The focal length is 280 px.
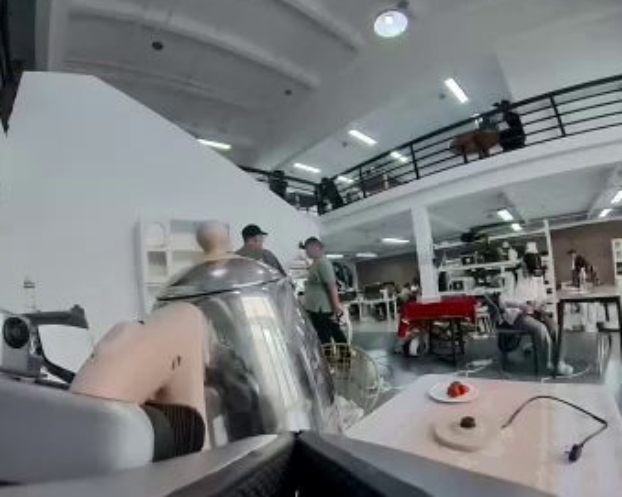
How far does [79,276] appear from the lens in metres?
2.00

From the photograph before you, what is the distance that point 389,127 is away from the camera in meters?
7.38

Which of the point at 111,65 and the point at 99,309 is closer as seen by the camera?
the point at 99,309

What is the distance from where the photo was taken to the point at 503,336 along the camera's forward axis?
2586 millimetres

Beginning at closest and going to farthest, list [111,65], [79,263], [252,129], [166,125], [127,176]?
[79,263]
[127,176]
[166,125]
[111,65]
[252,129]

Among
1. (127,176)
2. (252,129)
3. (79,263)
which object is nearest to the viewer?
(79,263)

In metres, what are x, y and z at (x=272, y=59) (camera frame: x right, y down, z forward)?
(-0.778, -4.128, 5.573)

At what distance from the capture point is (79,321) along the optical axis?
124.3 cm

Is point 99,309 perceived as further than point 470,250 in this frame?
No

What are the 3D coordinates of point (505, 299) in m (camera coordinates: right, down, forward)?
(1.993, 0.461, 2.498)

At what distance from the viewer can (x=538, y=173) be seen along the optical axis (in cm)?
361.4

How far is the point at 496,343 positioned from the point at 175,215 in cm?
447.2

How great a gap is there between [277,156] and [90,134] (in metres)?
5.91

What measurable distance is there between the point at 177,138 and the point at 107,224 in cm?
135.2

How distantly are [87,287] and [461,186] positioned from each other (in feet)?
17.38

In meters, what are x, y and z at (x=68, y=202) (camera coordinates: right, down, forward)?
(-2.184, -0.503, 2.049)

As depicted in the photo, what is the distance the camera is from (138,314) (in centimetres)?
230.4

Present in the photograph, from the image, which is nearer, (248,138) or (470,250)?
(470,250)

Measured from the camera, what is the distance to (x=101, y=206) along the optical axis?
2.28 metres

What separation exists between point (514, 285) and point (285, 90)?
6.30 m

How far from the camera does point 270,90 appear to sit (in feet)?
20.78

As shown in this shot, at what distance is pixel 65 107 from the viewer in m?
2.14

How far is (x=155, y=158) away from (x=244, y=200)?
4.018ft
